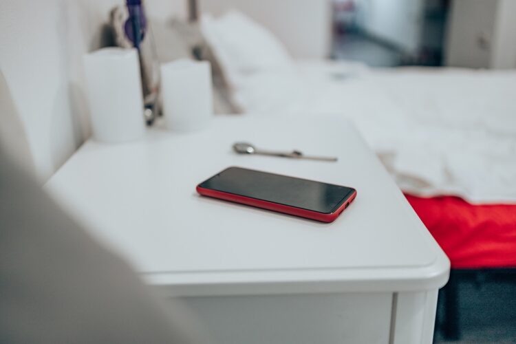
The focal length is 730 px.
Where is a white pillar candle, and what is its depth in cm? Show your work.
Location: (115, 94)
Opposite edges: (109, 47), (120, 142)
Span in pixels = √((120 − 109)² + (142 − 47)²) = 96 px
Actual span ≈ 11.6 cm
Distance from the camera = focal length × actual span ÷ span in pixels = 730 × 11.6 ÷ 96 = 88.2 cm
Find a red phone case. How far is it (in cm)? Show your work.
Location: (277, 206)
Opposite edges: (197, 192), (340, 212)
Span in pixels = √((340 − 197)² + (212 − 192)²) = 144 px
Actual span ≈ 13.9 cm
Distance from the camera = focal length × actual span ÷ span in pixels = 730 × 13.9 ÷ 144 = 70.5 cm
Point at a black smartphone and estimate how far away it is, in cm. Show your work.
Location: (279, 193)
Opposite edges: (199, 184), (349, 203)
Span in pixels = √((349 − 199)² + (203 − 184)²) = 151 px
Actual span ≈ 14.9 cm
Distance from the camera = focal length × actual span ÷ span in pixels = 730 × 14.9 ÷ 151 = 72.0 cm
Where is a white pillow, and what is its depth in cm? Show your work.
Location: (243, 44)
Opposite edges: (201, 23), (290, 65)
Span in pixels = √((290 − 201)² + (65 − 23)²) = 98 px
Actual span ≈ 22.8 cm
Distance from the camera = focal length × actual span ÷ span in pixels = 730 × 22.8 ÷ 98 = 169.8 cm
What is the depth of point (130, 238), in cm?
66.3
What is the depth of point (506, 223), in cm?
94.8
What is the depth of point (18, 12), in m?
0.747
